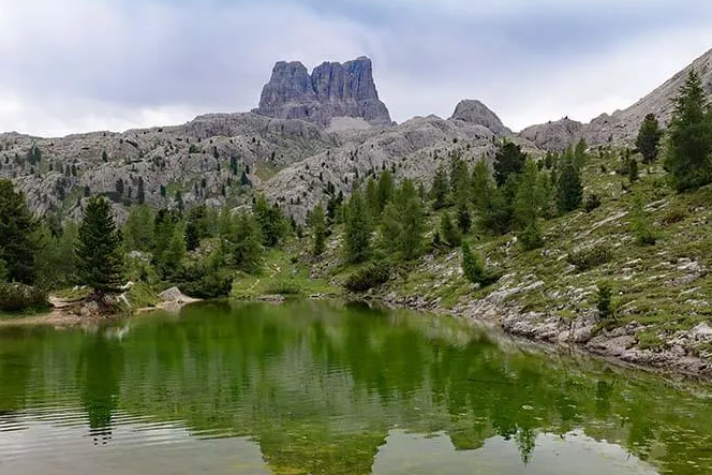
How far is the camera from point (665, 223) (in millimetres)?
61954

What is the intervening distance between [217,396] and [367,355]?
16.7 meters

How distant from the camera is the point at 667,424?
77.2 ft

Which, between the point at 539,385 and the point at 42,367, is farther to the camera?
the point at 42,367

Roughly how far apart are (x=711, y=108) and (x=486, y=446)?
75.5 metres

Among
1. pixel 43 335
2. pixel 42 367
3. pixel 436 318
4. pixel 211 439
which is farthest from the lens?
pixel 436 318

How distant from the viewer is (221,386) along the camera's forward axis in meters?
33.6

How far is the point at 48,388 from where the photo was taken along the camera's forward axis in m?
32.8

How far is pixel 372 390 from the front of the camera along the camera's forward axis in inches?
1270

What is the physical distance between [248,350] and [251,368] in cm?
922

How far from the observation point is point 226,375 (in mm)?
37059

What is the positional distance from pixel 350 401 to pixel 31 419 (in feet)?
50.8

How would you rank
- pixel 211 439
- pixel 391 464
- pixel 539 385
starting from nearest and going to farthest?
1. pixel 391 464
2. pixel 211 439
3. pixel 539 385

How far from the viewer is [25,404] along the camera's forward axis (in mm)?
28795

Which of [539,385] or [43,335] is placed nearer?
[539,385]

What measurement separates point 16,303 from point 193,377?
53377 millimetres

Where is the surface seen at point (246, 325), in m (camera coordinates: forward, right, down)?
(70.53, -14.30, 11.55)

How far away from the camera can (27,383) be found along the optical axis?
34.2 meters

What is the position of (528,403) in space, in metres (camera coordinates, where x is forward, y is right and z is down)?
(28.08, 9.21, 8.89)

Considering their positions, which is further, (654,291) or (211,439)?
(654,291)

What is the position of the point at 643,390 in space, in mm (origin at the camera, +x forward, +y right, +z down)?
(29825, 16514, 8800)

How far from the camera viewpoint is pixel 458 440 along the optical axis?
22276 millimetres

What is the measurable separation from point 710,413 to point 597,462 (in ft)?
32.6
